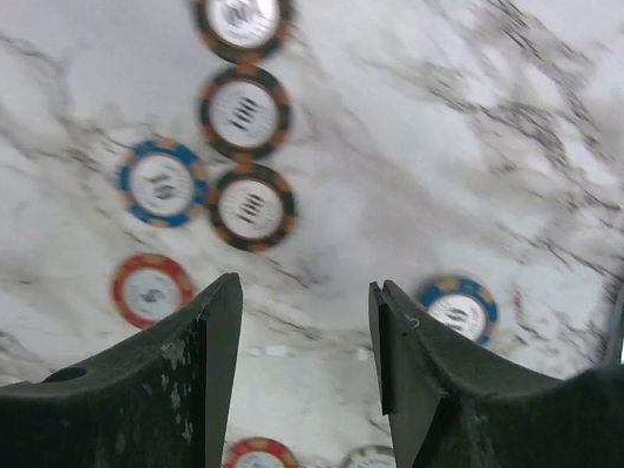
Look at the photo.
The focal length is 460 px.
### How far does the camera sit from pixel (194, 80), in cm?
About 19.2cm.

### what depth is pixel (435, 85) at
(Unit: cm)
Looks like 18.7cm.

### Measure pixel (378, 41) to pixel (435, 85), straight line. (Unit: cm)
I'd say 2.9cm.

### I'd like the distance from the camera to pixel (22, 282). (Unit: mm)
Close to 225mm.

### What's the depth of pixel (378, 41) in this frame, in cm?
The depth is 18.4cm.

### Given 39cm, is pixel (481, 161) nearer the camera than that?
Yes.

